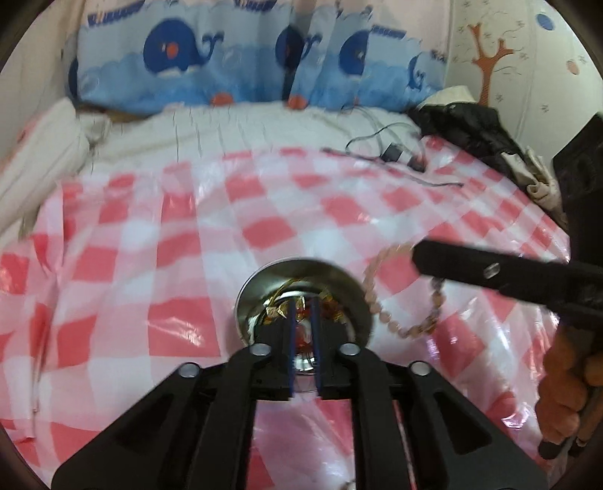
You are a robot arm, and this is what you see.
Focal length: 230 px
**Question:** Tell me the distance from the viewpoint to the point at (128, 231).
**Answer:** 9.7 inches

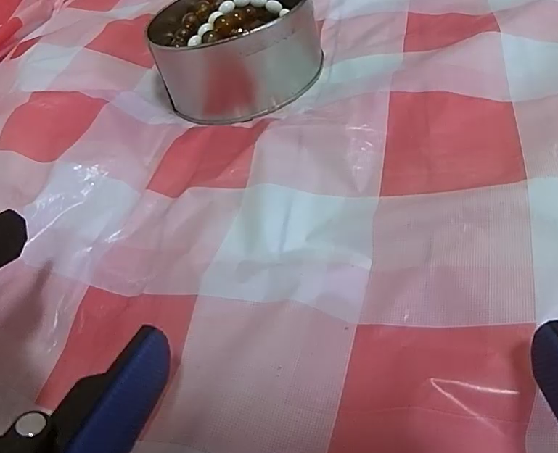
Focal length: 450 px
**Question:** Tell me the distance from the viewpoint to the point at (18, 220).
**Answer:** 5.8 inches

